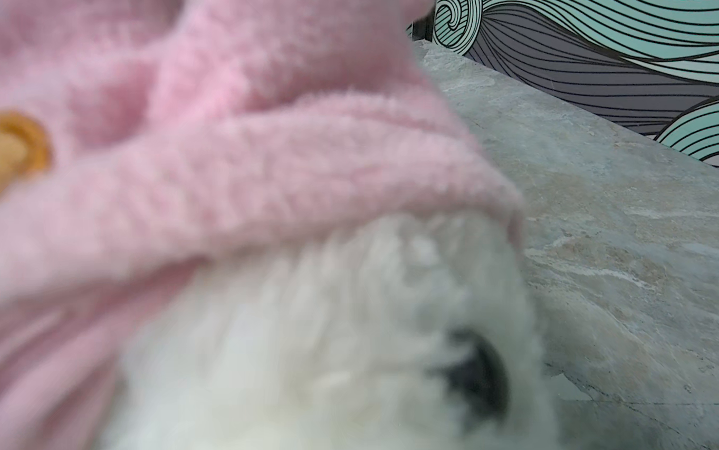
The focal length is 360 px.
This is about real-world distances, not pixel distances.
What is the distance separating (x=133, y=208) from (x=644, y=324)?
0.941 feet

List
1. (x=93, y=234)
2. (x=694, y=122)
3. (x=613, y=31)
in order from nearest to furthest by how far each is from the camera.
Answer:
1. (x=93, y=234)
2. (x=694, y=122)
3. (x=613, y=31)

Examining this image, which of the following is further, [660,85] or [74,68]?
[660,85]

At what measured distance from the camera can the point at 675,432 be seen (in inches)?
7.08

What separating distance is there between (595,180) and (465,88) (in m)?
0.229

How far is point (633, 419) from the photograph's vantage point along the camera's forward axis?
18.5 centimetres

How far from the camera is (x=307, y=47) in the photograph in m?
0.062

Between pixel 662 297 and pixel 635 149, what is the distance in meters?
0.204

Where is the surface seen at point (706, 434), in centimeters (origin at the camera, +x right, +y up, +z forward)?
(18.0, -10.2, 17.9)

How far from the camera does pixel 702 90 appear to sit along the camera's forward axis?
38.4 centimetres

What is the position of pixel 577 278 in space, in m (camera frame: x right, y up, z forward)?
(0.158, -0.037, 0.257)

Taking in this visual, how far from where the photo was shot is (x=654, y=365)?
0.207m

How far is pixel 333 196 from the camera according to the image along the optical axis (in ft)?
0.177

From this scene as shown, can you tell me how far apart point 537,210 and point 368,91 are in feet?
0.941

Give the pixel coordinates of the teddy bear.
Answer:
[333, 398]

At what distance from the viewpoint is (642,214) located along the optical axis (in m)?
0.306

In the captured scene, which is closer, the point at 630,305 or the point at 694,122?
the point at 630,305

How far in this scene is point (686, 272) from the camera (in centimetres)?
25.8
